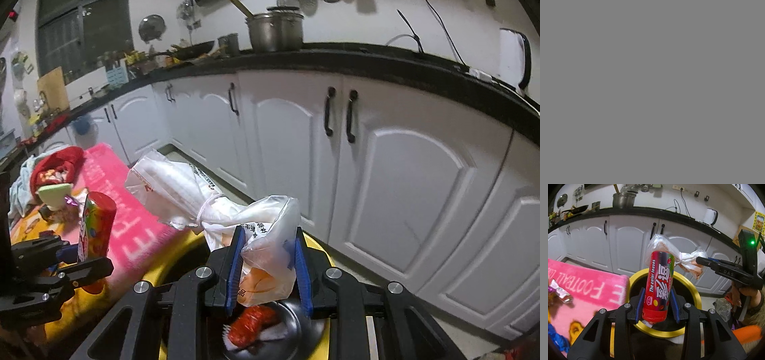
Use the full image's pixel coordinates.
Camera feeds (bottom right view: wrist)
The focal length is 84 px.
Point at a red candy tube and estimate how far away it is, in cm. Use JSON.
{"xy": [658, 286], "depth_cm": 9.5}
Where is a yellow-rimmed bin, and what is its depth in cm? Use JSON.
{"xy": [691, 288], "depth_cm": 30.8}
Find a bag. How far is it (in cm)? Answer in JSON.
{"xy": [667, 247], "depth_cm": 16.0}
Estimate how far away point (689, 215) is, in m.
0.821
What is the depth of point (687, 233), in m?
0.499
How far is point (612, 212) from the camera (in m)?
0.437
